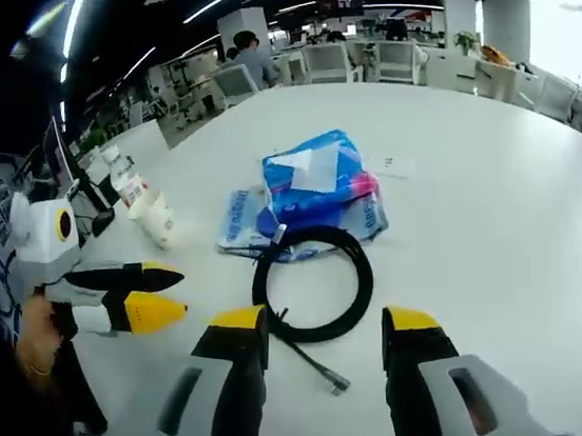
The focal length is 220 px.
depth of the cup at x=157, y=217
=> roughly 28.9 cm
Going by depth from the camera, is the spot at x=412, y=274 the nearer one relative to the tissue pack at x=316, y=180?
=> yes
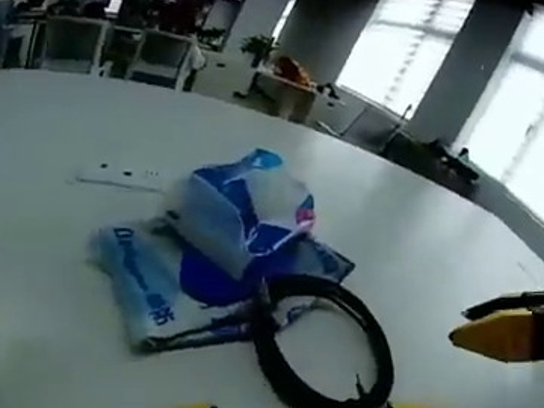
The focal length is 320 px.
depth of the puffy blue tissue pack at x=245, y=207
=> roughly 25.4 cm
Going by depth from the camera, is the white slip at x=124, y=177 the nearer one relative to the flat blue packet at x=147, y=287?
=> no
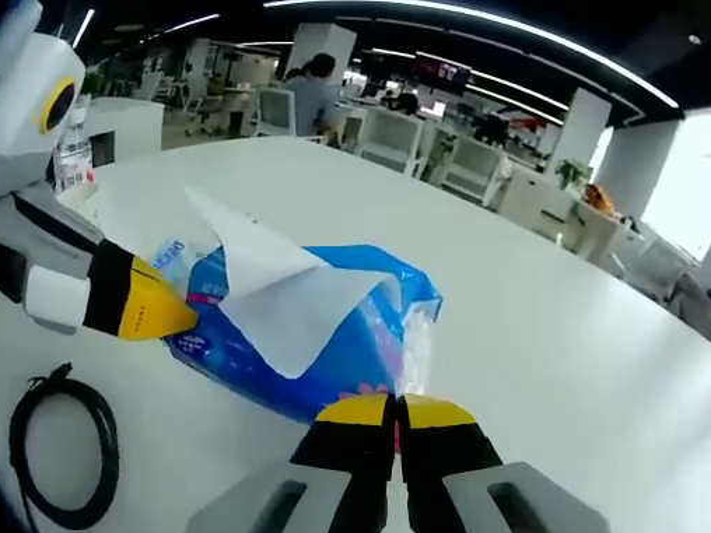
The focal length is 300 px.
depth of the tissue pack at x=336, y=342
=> roughly 11.6 cm
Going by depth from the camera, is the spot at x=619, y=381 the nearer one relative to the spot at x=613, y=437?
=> no
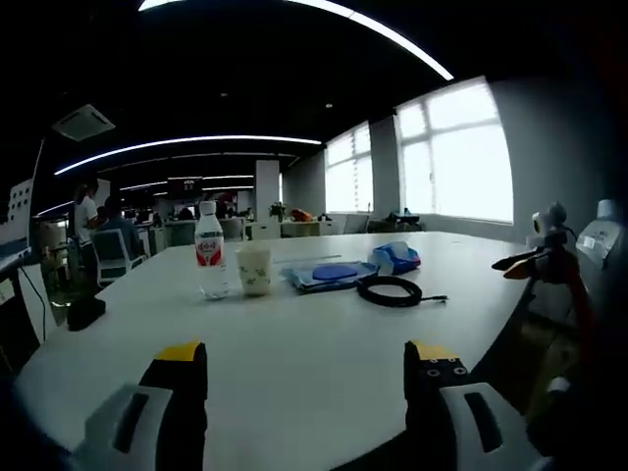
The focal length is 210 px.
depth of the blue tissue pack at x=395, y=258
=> roughly 51.2 cm
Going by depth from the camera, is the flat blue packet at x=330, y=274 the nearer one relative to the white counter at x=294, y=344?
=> no
